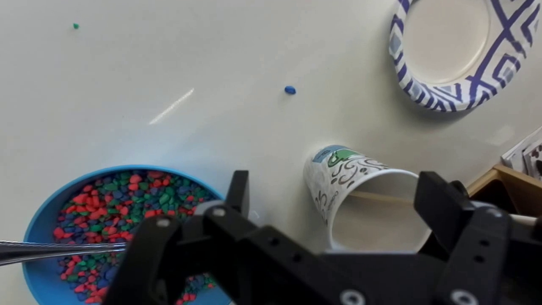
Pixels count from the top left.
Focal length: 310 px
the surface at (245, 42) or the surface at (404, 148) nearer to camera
the surface at (245, 42)

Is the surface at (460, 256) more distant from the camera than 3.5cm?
yes

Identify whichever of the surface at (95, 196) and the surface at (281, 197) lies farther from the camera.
the surface at (281, 197)

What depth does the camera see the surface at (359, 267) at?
9.0cm

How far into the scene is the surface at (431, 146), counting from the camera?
35.6cm

